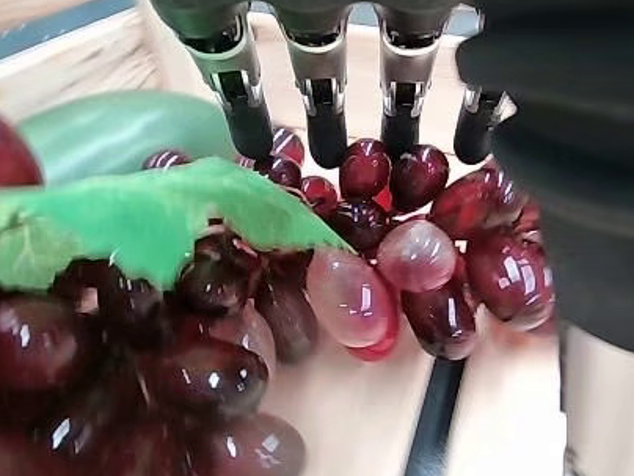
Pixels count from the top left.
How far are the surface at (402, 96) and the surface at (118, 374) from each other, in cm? 11.4 centimeters.
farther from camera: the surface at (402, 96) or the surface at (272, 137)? The surface at (272, 137).
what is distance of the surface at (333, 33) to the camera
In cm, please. 14.1 centimeters.
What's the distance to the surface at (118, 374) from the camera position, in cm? 13.4 centimeters.
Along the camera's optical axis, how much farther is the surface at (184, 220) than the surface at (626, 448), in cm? 6.3 centimeters.
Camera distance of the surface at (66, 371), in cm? 12.7 centimeters.
